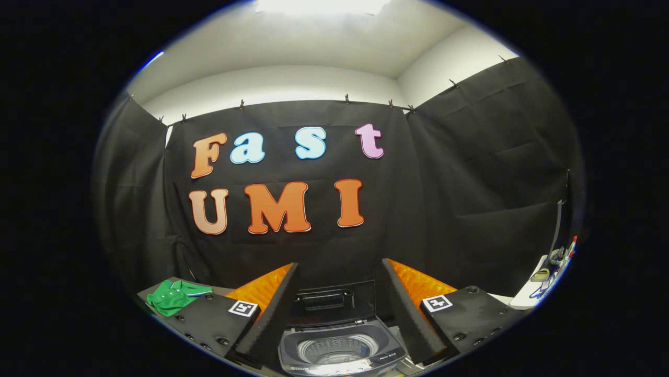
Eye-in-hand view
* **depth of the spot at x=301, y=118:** 110.1 cm.
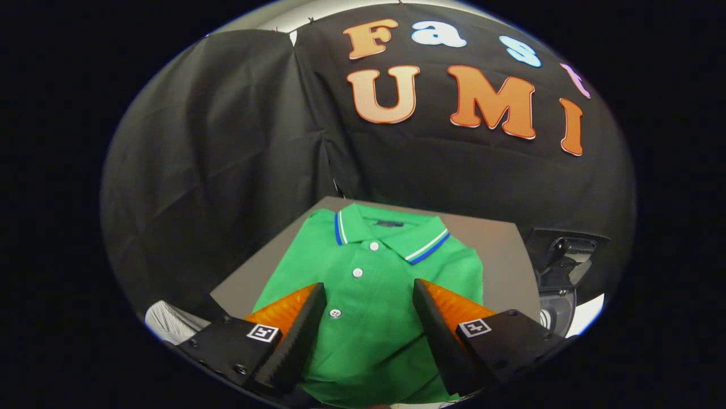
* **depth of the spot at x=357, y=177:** 100.1 cm.
